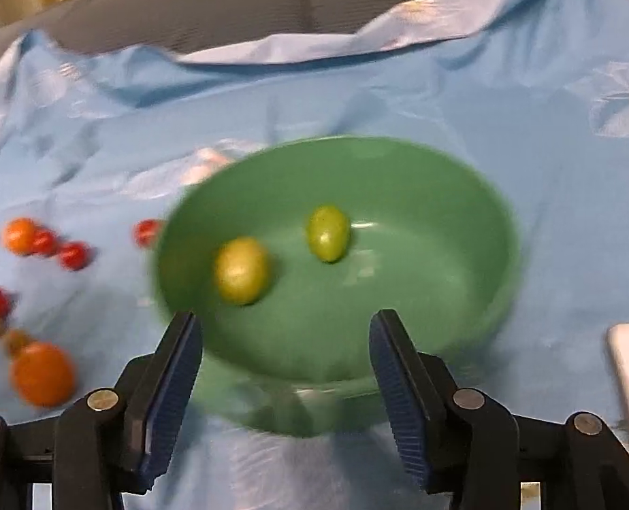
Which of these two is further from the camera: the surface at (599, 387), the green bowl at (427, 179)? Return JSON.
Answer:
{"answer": "green bowl at (427, 179)"}
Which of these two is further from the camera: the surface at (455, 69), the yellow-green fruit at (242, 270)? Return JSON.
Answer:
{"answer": "surface at (455, 69)"}
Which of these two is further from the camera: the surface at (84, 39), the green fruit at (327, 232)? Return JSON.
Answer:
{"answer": "surface at (84, 39)"}
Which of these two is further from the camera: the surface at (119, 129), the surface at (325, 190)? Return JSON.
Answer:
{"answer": "surface at (119, 129)"}
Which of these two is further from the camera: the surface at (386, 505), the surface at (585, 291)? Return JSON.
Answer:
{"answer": "surface at (585, 291)"}
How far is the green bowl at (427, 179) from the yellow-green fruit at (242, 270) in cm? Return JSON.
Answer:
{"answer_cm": 14.0}
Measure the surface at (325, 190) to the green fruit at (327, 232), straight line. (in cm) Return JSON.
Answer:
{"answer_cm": 3.4}
